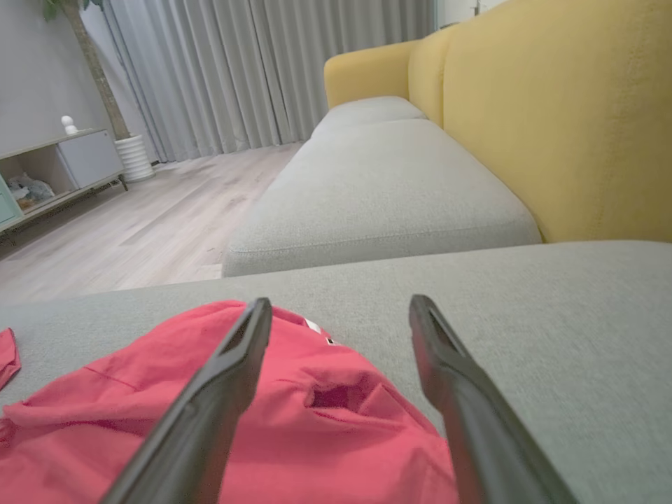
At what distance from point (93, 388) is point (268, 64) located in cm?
365.9

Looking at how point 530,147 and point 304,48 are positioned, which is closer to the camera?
point 530,147

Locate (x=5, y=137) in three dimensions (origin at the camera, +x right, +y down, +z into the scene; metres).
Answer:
(-2.186, -0.761, 2.255)

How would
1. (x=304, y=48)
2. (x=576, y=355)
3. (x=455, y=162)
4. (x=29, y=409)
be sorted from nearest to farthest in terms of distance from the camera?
1. (x=29, y=409)
2. (x=576, y=355)
3. (x=455, y=162)
4. (x=304, y=48)

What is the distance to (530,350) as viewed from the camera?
0.244 metres

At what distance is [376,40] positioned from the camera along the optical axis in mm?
3193

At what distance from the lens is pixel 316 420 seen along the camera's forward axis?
15.9cm

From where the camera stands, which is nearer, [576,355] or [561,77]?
[576,355]

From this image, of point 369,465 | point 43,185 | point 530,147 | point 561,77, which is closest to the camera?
point 369,465

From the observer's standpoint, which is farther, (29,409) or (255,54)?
(255,54)

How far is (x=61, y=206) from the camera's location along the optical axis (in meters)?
2.711

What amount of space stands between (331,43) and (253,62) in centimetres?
74.7

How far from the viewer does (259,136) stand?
11.899 ft

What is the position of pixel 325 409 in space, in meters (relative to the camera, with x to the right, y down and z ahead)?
(-0.005, 0.078, 0.164)

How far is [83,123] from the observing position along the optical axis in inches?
113.22

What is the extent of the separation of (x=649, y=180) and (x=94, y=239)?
225.3 cm

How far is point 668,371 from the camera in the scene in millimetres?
212

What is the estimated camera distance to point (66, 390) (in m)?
0.206

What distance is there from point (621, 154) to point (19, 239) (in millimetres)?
2905

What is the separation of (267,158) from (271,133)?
64.0 centimetres

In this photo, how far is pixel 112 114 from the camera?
116.81 inches

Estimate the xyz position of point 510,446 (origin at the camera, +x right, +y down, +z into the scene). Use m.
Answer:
(0.032, 0.035, 0.059)

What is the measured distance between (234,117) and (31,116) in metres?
1.634
